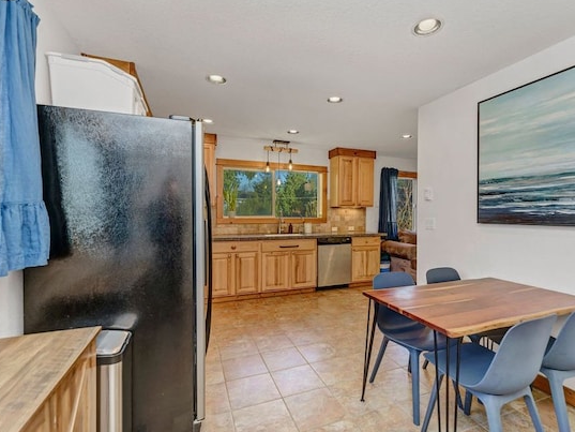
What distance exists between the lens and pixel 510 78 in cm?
216

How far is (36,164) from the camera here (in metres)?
1.26

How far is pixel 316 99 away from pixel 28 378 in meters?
2.86

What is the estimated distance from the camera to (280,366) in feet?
7.90

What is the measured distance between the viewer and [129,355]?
1415 millimetres

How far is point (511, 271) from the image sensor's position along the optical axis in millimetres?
2148

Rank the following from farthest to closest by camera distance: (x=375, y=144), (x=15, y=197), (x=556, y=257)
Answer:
(x=375, y=144) → (x=556, y=257) → (x=15, y=197)

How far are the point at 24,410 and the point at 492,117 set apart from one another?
9.84 ft

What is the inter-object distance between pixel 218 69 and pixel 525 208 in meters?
2.58

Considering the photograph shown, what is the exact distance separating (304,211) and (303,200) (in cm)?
19

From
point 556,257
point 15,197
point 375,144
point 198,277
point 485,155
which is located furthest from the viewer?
point 375,144

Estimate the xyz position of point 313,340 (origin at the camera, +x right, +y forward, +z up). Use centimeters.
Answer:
(26, 287, -121)

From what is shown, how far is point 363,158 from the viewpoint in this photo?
17.0 ft

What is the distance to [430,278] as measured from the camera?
2383 millimetres

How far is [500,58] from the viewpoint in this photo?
206 cm

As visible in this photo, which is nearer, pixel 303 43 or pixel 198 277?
pixel 198 277

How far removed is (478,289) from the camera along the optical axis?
190 centimetres

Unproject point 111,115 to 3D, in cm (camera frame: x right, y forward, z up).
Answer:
(-82, 145, 47)

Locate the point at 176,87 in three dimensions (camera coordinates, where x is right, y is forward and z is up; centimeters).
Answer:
(-102, 281, 119)

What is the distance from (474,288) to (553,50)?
1.72 metres

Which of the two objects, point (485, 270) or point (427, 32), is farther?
point (485, 270)

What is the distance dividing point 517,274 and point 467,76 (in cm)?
164

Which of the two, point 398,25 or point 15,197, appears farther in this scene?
point 398,25
